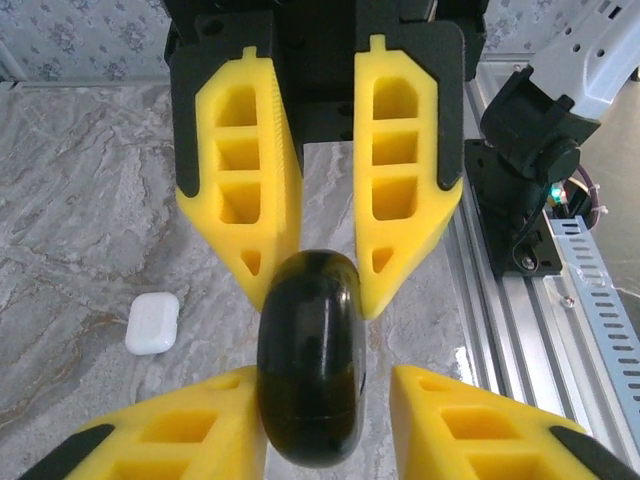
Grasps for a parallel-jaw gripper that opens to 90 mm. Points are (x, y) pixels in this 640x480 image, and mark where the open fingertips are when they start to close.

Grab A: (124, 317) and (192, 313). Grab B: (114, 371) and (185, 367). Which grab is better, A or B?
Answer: A

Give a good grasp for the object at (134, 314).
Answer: [[122, 329], [190, 323]]

